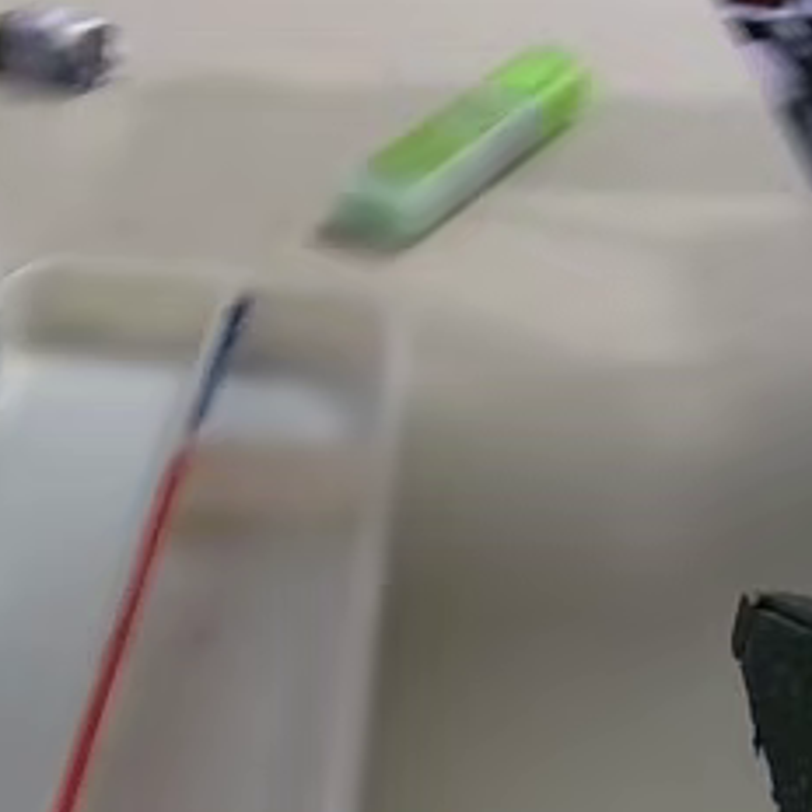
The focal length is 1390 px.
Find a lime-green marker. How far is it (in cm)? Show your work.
Pixel: (463, 141)
Edge pixels: (428, 119), (484, 192)
Apparent span = √((484 − 428)² + (192 − 119)²) = 92 px
True span ≈ 2.5 cm
Distance = focal length × true span ÷ apparent span = 1390 × 2.5 ÷ 92 = 37.8 cm
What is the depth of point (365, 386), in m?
0.283
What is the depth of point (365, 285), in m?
0.326
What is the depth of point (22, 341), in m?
0.285
